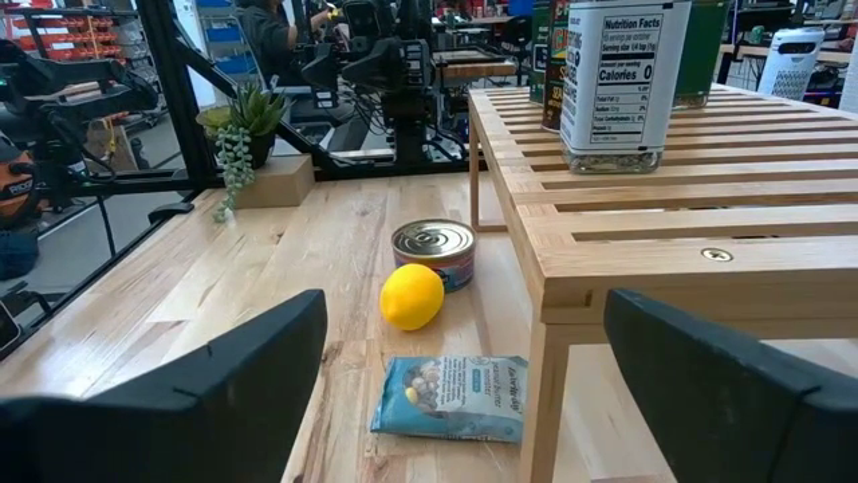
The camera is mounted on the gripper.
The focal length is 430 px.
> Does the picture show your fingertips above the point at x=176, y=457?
Yes.
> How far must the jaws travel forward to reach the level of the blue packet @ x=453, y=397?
Roughly 12.8 centimeters.
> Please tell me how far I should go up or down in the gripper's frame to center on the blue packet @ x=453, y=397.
Down 13.5 centimeters.
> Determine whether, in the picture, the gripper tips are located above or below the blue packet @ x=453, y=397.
Above.
